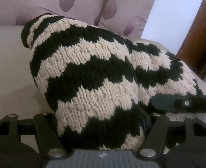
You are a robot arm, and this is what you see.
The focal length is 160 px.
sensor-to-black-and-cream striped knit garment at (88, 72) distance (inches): 3.8
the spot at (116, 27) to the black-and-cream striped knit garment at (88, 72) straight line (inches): 22.2
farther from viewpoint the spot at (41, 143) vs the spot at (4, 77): spot at (4, 77)
